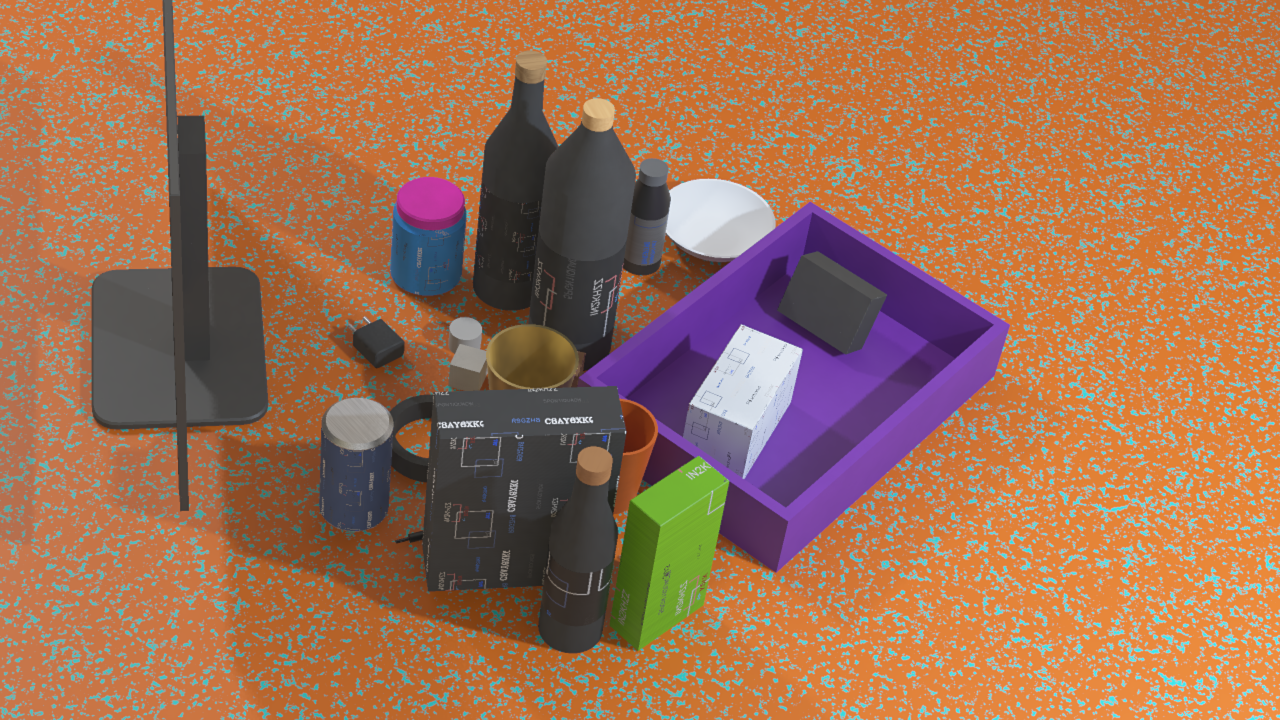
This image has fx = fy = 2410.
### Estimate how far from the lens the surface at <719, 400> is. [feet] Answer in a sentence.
The distance from the camera to the surface at <719, 400> comes out to 7.7 feet.

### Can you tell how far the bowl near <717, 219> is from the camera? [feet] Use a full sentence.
From where the picture was taken, the bowl near <717, 219> is about 8.7 feet away.

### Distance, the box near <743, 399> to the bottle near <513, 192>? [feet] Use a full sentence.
The vector from the box near <743, 399> to the bottle near <513, 192> has a length of 1.0 feet.

